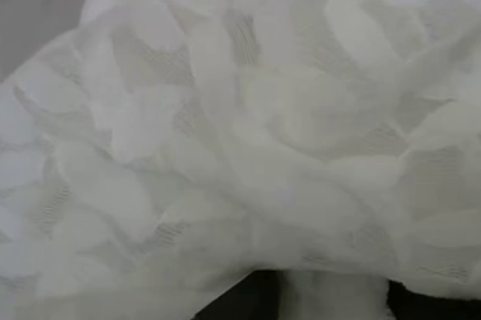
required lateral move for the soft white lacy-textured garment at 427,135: right
